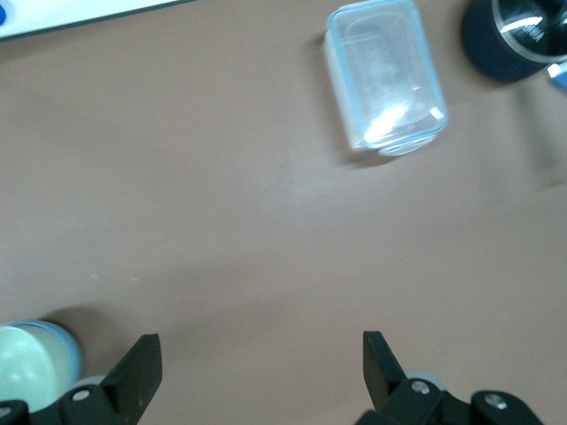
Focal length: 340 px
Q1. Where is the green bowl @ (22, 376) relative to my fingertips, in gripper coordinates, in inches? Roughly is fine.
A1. left by 12 inches / down by 7 inches / forward by 10 inches

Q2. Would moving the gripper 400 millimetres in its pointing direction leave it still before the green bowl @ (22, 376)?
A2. no

